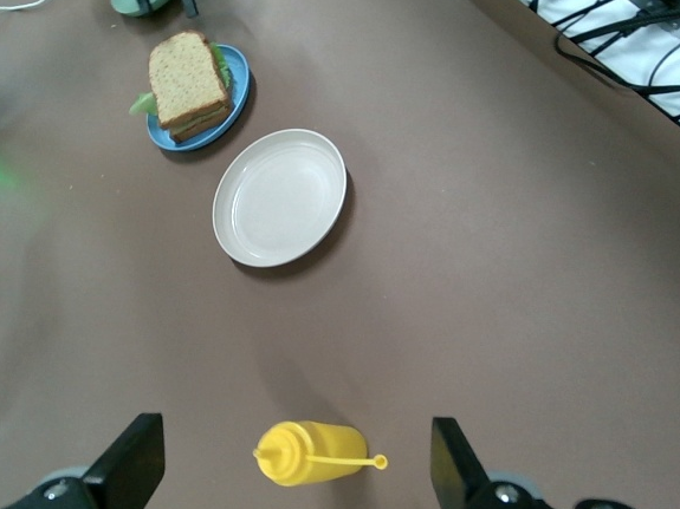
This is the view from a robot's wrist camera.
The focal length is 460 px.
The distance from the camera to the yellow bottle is 35 centimeters.
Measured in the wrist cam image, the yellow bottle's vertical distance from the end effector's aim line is 11 centimeters down.
